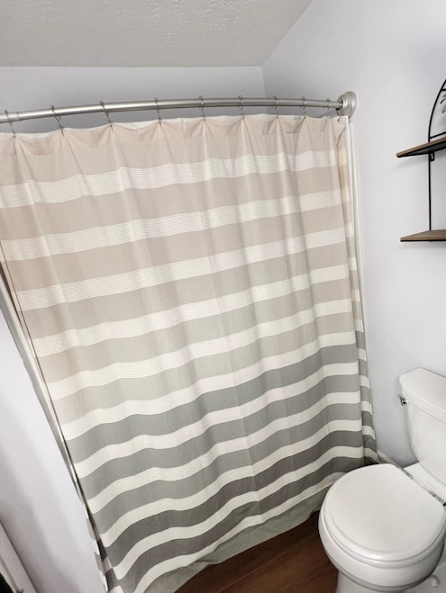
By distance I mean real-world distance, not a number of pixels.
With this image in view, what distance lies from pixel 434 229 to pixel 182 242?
3.03 ft

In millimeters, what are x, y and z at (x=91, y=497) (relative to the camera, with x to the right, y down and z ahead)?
(-472, 732, 1130)

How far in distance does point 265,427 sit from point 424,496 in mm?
651

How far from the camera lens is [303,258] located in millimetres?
1346

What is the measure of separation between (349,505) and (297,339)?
25.8 inches

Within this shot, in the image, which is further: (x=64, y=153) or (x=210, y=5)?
(x=210, y=5)

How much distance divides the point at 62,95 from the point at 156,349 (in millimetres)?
1382

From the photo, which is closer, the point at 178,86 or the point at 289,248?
the point at 289,248

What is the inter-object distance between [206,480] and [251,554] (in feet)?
1.63

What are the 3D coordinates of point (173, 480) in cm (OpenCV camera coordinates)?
(-20, 76, 125)

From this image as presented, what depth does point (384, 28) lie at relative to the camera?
1.11 metres

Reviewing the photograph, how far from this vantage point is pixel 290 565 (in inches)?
52.3

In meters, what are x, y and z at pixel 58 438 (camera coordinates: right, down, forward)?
(-0.57, 0.50, 1.12)

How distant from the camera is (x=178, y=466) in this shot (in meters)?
1.25

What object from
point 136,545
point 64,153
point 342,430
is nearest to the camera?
point 64,153

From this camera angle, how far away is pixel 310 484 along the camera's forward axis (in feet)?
5.04

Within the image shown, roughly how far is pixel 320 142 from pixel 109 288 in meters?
1.03

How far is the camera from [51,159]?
1036 millimetres

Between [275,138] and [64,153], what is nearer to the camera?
[64,153]

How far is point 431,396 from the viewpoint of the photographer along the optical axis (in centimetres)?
108

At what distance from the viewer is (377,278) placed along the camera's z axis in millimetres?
1411

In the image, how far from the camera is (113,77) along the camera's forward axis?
1706mm

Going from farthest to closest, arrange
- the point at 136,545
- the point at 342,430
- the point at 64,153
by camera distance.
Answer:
the point at 342,430, the point at 136,545, the point at 64,153
